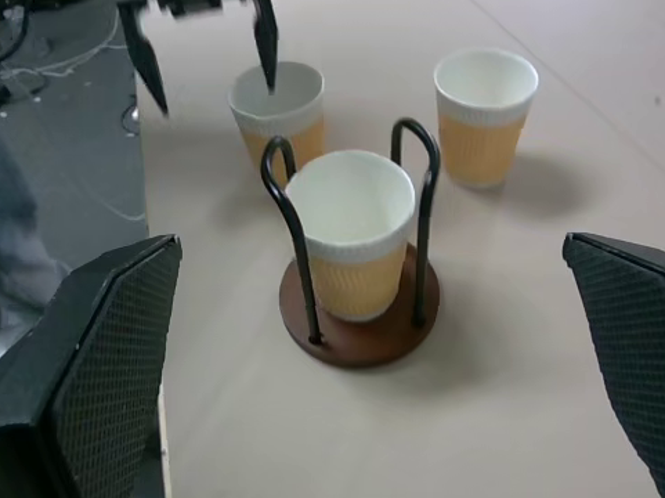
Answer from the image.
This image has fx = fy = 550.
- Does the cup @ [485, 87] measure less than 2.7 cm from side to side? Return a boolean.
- false
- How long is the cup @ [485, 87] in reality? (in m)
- 0.100 m
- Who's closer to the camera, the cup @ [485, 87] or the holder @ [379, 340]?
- the holder
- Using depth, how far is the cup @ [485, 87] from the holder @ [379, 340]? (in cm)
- 20.8 cm
